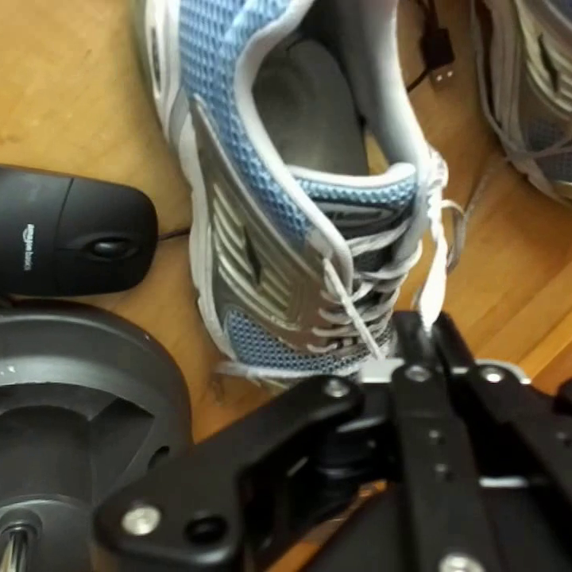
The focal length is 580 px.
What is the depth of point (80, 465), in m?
0.285
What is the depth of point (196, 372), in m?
0.358
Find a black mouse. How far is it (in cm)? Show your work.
Pixel: (44, 233)
Edges: (20, 294), (38, 171)
Apparent span = √((38 - 20)² + (294 - 171)²) = 124 px
True span ≈ 5.8 cm
Depth = focal length × true span / apparent span = 580 × 5.8 / 124 = 27.1 cm
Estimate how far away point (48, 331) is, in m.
0.285
